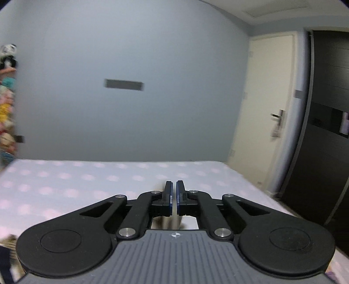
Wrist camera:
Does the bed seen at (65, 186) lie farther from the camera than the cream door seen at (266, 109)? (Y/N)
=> N
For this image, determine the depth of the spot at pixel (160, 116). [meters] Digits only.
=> 1.911
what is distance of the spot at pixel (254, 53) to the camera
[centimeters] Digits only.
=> 204.1
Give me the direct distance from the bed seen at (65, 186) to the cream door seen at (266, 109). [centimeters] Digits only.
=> 236.6
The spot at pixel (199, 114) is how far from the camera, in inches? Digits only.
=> 81.4
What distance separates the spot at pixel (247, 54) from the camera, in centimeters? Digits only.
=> 200.7
